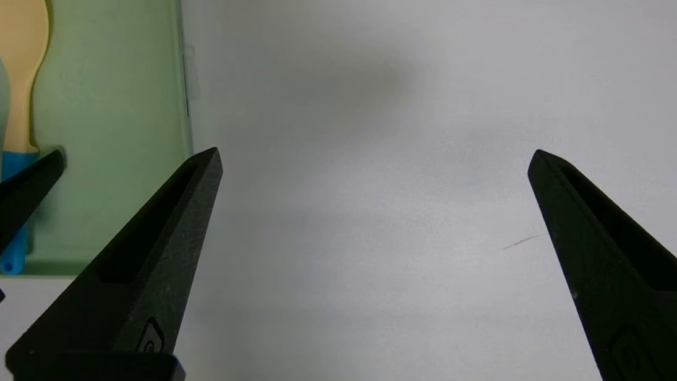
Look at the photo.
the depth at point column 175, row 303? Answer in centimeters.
Its depth is about 8.5 centimeters.
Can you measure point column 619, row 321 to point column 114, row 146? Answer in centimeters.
approx 26.3 centimeters
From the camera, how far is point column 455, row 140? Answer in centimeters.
It's roughly 23.6 centimeters from the lens.
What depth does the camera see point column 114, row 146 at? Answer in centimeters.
24.7 centimeters or so.
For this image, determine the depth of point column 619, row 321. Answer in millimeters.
The depth is 74 millimeters.
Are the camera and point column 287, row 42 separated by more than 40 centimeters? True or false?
False
